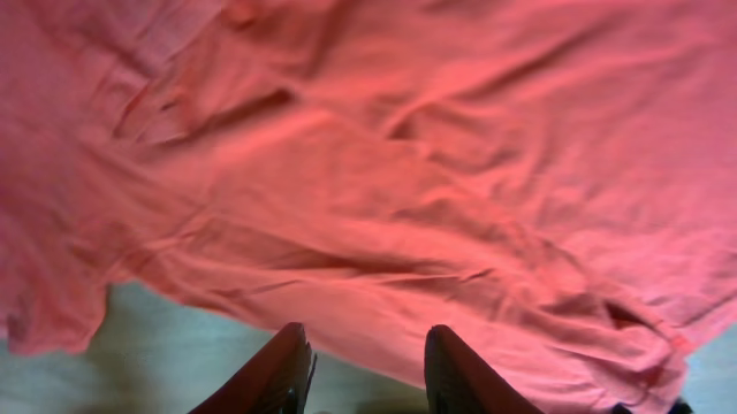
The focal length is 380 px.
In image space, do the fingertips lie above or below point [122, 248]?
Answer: In the 2D image, the fingertips are below point [122, 248].
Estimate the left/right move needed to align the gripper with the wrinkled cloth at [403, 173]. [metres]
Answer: Roughly 0.023 m to the right for the wrinkled cloth at [403, 173].
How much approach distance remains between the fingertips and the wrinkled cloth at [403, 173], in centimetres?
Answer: Close to 15.0 cm.
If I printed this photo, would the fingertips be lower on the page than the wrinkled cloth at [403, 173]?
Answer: Yes.
